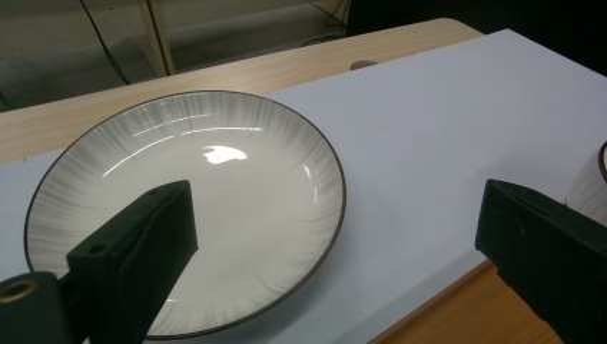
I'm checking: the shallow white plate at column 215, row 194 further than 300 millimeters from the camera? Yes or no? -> no
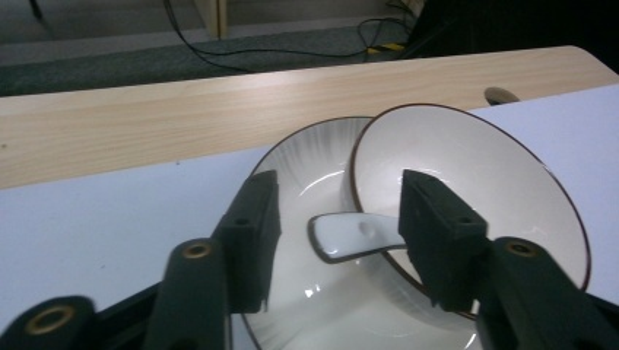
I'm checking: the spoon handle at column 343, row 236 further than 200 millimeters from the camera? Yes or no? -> no
